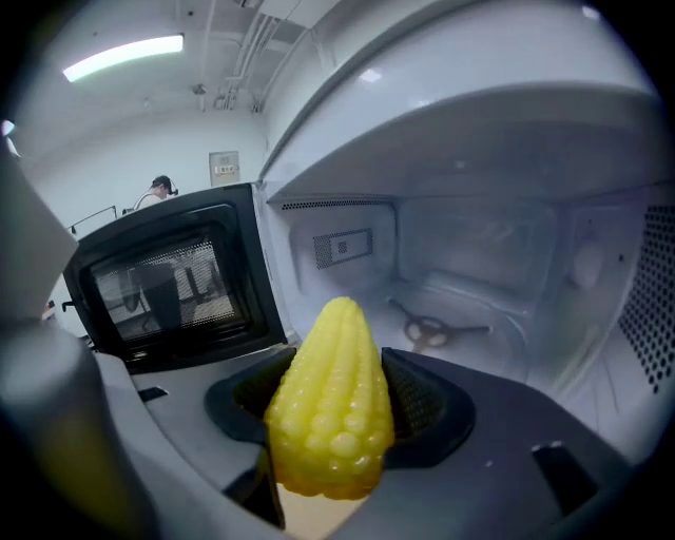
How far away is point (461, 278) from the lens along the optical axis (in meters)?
0.254

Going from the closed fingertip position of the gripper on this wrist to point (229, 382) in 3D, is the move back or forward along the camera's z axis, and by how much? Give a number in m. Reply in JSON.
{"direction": "back", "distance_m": 0.053}

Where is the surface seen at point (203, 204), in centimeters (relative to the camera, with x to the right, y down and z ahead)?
(-15.6, -7.6, 14.3)

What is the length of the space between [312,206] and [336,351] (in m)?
0.181

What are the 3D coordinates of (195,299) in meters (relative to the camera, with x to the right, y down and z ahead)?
(-0.198, 0.040, 0.175)

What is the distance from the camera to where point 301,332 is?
0.210m

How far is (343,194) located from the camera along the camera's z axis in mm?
220

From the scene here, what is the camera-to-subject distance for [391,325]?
20.1cm

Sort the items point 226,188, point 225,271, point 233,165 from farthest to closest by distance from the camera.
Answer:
point 233,165, point 225,271, point 226,188

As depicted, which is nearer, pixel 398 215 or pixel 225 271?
pixel 225 271

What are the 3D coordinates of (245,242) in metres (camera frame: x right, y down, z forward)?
(-0.115, -0.035, 0.178)

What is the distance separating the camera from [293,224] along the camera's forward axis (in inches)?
7.73

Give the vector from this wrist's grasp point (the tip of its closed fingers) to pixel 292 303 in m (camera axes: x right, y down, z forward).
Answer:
(-0.058, -0.006, 0.112)

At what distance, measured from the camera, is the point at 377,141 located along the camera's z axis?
0.168 ft

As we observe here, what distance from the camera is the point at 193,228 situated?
0.148m

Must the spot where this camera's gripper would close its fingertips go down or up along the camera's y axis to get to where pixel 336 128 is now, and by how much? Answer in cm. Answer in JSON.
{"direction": "up", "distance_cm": 11.2}

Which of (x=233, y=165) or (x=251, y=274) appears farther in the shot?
(x=233, y=165)

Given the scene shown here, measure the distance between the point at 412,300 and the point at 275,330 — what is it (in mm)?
228

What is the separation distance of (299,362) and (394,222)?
1.034 ft

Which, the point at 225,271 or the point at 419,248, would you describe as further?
the point at 419,248

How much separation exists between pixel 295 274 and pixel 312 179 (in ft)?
0.432

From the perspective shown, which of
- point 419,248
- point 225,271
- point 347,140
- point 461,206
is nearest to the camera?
point 347,140

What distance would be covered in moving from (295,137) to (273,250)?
13.6cm

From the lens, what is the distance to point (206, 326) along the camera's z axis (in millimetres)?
187

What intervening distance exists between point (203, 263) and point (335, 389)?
0.214 m

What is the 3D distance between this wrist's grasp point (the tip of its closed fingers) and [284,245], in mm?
136

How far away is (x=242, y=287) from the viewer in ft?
0.638
